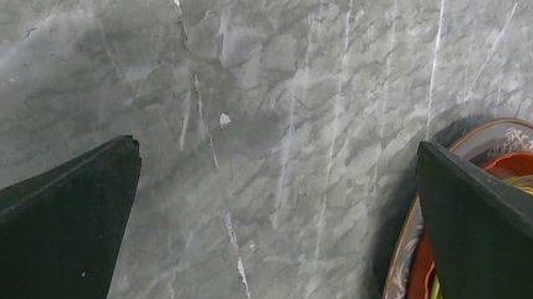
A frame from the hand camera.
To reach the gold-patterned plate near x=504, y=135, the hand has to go right.
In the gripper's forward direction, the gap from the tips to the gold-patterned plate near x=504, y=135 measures 9 cm.
